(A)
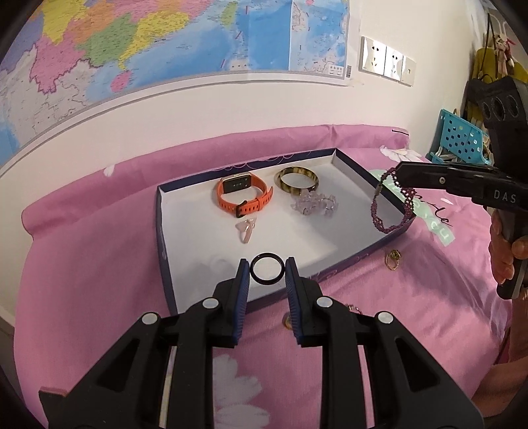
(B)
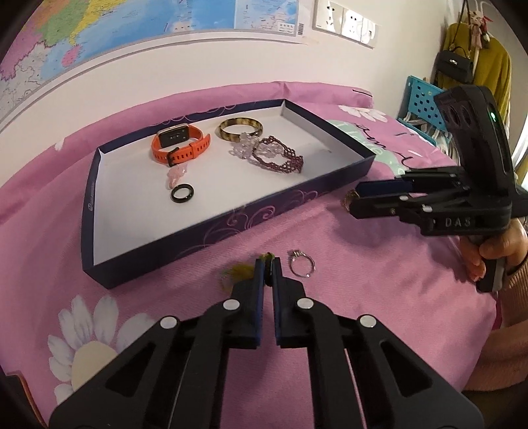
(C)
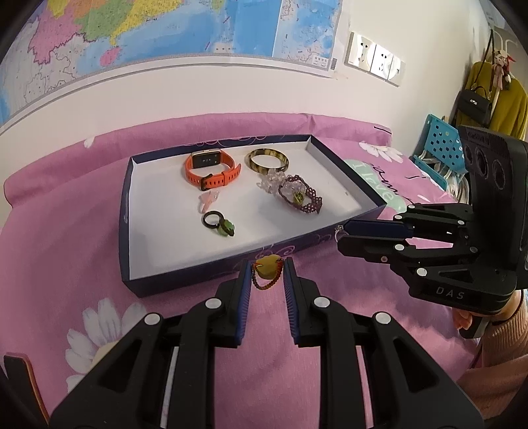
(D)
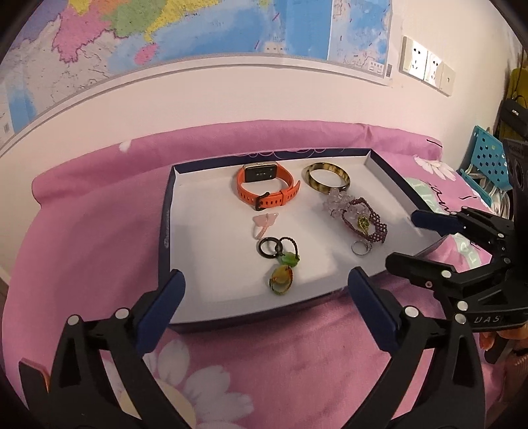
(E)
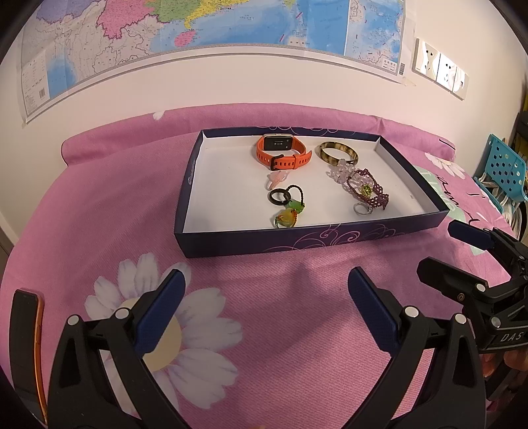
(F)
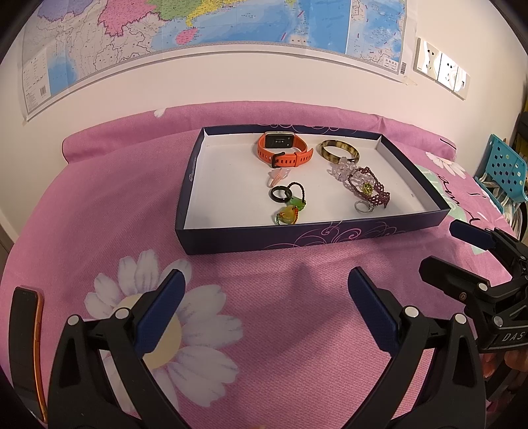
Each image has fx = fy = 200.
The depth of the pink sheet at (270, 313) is 127 millimetres.
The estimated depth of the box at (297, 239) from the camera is 157 millimetres.
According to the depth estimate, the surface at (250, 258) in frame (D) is 176 millimetres from the camera.
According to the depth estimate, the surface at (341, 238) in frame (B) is 163 millimetres from the camera.
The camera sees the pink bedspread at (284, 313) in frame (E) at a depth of 129 millimetres.
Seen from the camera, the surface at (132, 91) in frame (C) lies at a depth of 227 millimetres.
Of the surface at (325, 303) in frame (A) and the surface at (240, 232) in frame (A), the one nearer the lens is the surface at (325, 303) in frame (A).
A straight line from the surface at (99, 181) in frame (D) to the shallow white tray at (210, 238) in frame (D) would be 254 millimetres long.
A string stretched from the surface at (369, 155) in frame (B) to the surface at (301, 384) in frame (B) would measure 235 millimetres.
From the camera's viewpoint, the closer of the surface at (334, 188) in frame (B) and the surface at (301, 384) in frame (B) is the surface at (301, 384) in frame (B).
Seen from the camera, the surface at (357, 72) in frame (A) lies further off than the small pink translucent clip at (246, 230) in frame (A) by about 104 millimetres.
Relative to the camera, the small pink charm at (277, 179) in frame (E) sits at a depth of 225 millimetres.
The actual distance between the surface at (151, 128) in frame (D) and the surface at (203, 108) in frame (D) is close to 90 millimetres.
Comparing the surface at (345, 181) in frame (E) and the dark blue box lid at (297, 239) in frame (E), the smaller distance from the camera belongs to the dark blue box lid at (297, 239) in frame (E).
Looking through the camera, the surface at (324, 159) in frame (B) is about 239 millimetres away.
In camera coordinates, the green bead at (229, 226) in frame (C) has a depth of 197 millimetres.
